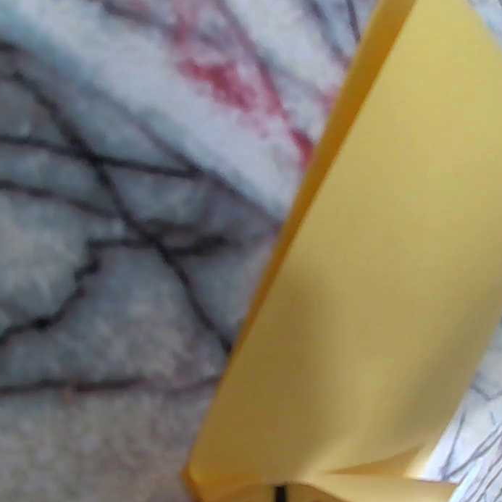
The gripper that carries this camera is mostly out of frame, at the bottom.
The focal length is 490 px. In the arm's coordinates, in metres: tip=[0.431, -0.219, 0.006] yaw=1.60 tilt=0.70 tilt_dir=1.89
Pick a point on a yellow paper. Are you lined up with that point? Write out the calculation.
Yellow paper: at (397, 216)
Going straight down, the gripper lands at: (255, 485)
Offset right in the picture ≈ 0.033 m
Offset up in the picture ≈ 0.052 m
Picture right, in the arm's axes = (cos(yaw), sin(yaw)) = (cos(1.60), sin(1.60)) = (-0.029, 1.000)
Picture up, in the arm's axes = (-sin(yaw), cos(yaw)) = (-1.000, -0.029)
Move = offset right × picture right + offset up × picture up = 0.033 × (-0.029, 1.000) + 0.052 × (-1.000, -0.029) = (-0.053, 0.031) m
Goal = tip + move = (0.431, -0.219) + (-0.053, 0.031) = (0.378, -0.188) m
Distance to move = √((-0.053)² + 0.031²) = 0.061 m
Lined up (within 0.02 m)? 0.061 ≥ 0.02, so no
